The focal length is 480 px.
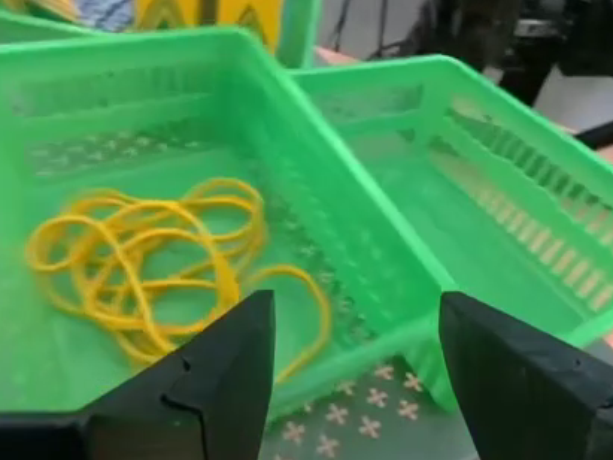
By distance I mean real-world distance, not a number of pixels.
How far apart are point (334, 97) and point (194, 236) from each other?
94 millimetres

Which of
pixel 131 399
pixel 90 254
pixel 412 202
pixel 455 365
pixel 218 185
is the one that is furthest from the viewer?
pixel 412 202

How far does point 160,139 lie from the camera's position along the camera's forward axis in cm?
21.0

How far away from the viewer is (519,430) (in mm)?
74

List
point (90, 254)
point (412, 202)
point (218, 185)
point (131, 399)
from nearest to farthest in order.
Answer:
point (131, 399)
point (90, 254)
point (218, 185)
point (412, 202)

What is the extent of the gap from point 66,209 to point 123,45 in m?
0.069

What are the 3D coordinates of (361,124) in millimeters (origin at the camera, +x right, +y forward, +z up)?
(27, 239, 52)

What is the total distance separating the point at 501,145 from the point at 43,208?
207mm

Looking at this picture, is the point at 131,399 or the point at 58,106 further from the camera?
the point at 58,106

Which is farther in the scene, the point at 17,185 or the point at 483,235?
the point at 483,235

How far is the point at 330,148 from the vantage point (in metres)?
0.163

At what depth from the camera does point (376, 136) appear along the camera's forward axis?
0.248 meters

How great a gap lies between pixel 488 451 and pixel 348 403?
82 mm

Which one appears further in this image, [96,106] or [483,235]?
[483,235]

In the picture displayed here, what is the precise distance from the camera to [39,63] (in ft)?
0.570

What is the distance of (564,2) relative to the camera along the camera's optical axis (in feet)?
1.054

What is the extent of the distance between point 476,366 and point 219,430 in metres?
0.048

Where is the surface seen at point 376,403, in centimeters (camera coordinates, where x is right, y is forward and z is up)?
(2.4, 16.3, -5.9)

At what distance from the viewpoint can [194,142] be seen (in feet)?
0.712

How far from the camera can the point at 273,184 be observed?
20.8 centimetres

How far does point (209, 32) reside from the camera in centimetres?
19.4

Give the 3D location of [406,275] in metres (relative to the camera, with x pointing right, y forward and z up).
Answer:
(0.029, 0.141, -0.013)

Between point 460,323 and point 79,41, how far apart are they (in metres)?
0.165
